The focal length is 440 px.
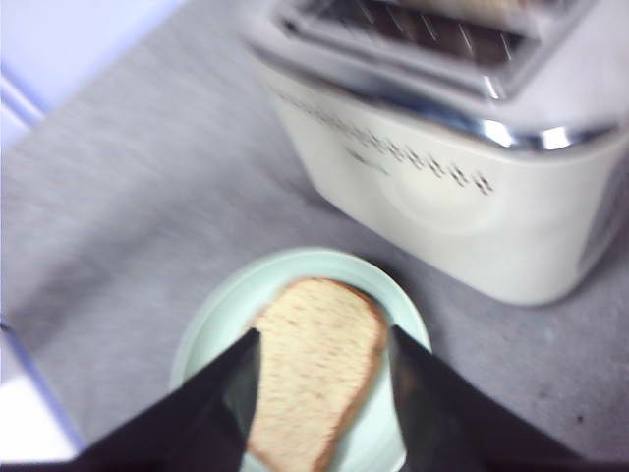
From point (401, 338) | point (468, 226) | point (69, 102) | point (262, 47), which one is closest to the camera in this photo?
point (401, 338)

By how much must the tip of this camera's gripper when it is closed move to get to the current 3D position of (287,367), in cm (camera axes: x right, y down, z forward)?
(-2.8, 7.2, 21.7)

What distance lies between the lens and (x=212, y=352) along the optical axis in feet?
1.23

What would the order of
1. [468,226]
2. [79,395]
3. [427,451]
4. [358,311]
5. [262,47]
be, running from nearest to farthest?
[427,451], [468,226], [262,47], [358,311], [79,395]

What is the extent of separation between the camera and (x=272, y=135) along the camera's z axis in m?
0.52

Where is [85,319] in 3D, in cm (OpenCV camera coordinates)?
(-23.8, 8.5, 44.8)

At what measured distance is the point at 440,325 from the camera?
0.34m

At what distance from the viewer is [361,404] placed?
1.059ft

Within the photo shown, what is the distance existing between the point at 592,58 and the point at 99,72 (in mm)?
729

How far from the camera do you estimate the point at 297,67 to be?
0.893 feet

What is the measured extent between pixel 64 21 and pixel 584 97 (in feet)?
2.45

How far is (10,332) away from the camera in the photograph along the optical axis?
18.41 inches

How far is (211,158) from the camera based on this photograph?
0.53 metres

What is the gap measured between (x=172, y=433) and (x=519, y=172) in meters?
0.19

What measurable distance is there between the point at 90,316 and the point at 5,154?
1.253 feet

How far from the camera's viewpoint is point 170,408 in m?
0.08

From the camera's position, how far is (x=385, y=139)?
0.25 m

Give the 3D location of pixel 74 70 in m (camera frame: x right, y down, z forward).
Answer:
(-0.401, -0.266, 0.720)

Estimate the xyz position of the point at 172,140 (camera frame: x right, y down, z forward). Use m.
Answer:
(-0.192, -0.121, 0.569)

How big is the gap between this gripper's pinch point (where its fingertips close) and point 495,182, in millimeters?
138

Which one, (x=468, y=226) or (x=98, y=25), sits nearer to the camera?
(x=468, y=226)

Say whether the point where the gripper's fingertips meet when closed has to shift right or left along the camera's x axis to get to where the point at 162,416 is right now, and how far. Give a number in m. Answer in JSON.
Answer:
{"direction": "left", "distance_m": 0.029}

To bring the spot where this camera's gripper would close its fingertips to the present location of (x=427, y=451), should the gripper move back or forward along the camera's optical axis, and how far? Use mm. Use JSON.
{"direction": "back", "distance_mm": 34}

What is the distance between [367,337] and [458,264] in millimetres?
86

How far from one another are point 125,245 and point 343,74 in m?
0.34

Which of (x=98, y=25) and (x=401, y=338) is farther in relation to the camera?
(x=98, y=25)

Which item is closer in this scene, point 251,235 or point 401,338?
point 401,338
